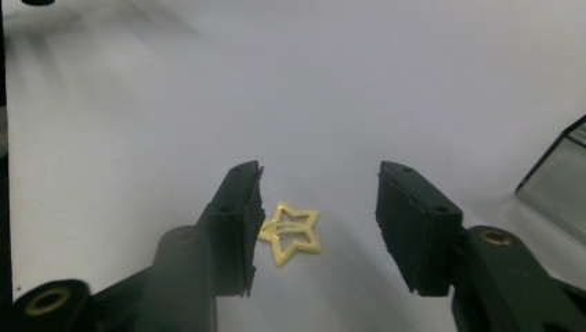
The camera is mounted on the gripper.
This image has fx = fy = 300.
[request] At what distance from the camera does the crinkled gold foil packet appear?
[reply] The camera can't see the crinkled gold foil packet from here.
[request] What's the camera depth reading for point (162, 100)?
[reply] Point (162, 100) sits about 20.4 cm away.
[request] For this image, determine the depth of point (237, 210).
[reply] Somewhere near 7.1 cm.
